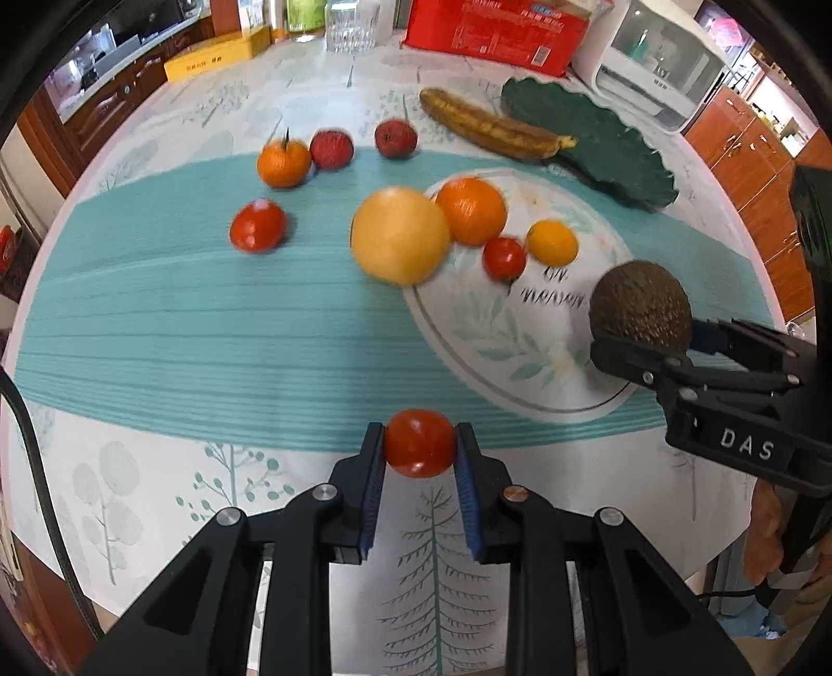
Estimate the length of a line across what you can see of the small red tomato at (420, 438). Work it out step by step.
True span ≈ 2.4 cm
Opposite edges: (420, 409), (420, 478)
Span in the image = 478 − 409 = 69 px
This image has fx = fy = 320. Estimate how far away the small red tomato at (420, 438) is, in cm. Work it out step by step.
Distance from the camera = focal length × true span / span in the image = 320 × 2.4 / 69 = 11.1 cm
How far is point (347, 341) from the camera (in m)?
0.17
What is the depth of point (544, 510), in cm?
6.5
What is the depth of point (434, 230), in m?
0.15
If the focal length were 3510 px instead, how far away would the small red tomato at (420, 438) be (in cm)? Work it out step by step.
Distance from the camera = focal length × true span / span in the image = 3510 × 2.4 / 69 = 122.1 cm
